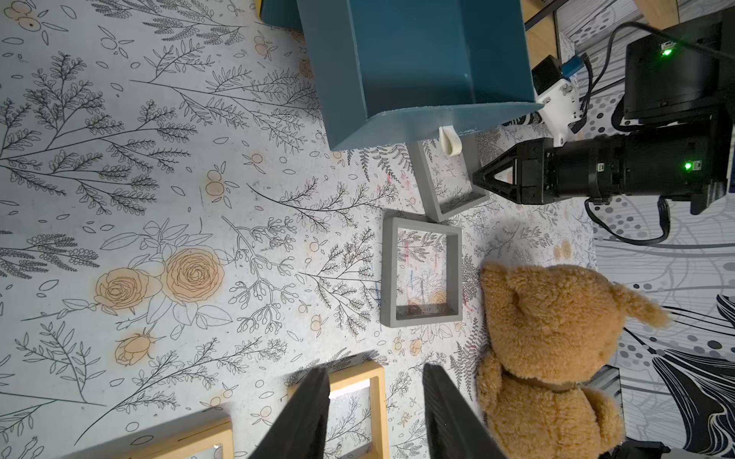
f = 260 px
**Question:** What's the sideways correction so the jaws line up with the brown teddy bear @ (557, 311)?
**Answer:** Close to 8.5 in right.

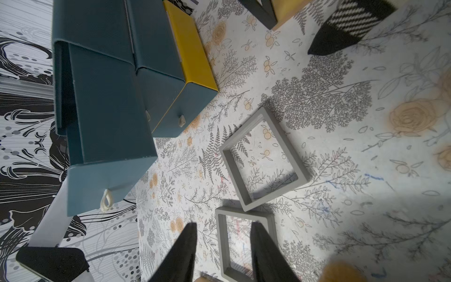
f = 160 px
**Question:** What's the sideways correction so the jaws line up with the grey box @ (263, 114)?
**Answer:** Close to 2.2 in right.

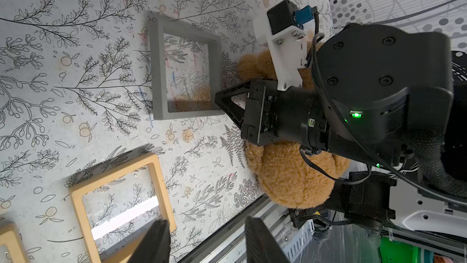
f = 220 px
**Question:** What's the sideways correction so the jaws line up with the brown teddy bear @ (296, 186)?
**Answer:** Close to 5.4 in right.

